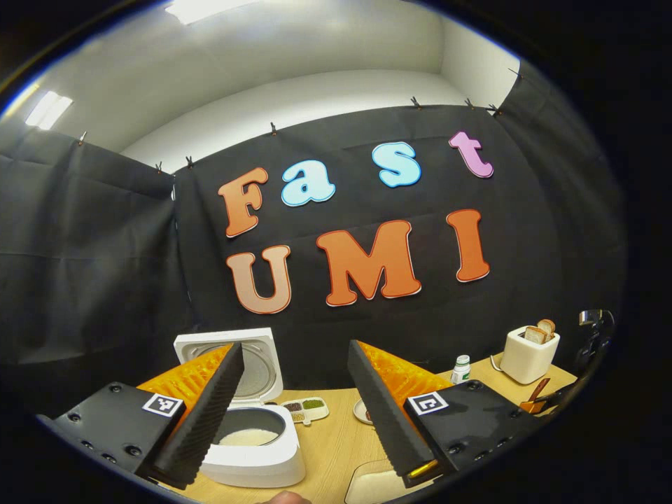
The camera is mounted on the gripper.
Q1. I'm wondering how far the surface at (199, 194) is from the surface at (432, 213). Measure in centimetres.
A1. 112.4 centimetres.

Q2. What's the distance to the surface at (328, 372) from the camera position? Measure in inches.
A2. 31.0 inches.

